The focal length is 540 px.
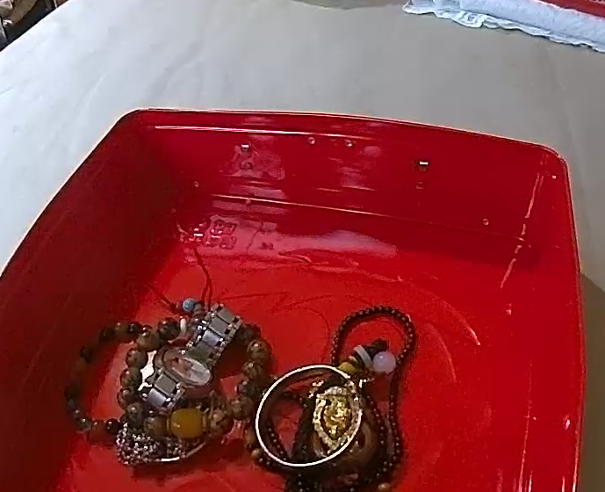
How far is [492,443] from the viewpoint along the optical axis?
219mm

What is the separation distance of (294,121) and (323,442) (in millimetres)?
171

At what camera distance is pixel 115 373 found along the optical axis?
26.3 centimetres

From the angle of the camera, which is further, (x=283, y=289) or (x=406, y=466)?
(x=283, y=289)

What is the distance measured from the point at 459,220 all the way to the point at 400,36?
0.295 m

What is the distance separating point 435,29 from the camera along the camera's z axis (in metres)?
0.531

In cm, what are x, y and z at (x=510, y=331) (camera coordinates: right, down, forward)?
(10.7, 4.1, 26.1)

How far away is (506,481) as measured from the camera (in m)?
0.206

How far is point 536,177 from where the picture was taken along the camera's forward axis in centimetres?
26.5

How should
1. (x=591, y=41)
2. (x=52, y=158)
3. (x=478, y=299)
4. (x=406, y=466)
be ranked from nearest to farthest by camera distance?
1. (x=406, y=466)
2. (x=478, y=299)
3. (x=52, y=158)
4. (x=591, y=41)

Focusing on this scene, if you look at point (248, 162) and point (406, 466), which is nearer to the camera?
point (406, 466)

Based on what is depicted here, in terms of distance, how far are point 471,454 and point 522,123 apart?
0.281m

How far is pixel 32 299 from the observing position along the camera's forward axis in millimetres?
248

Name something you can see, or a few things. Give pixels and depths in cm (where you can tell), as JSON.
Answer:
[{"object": "metal watch", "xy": [179, 394], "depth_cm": 22.6}, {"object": "folded white cloth", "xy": [561, 21], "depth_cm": 51.3}, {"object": "red tray", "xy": [552, 350]}]

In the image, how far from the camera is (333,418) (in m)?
0.220

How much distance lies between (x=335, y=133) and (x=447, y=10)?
37.0 cm

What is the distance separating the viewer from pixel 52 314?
0.857 feet

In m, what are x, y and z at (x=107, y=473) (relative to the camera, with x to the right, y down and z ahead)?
(-0.094, 0.102, 0.225)
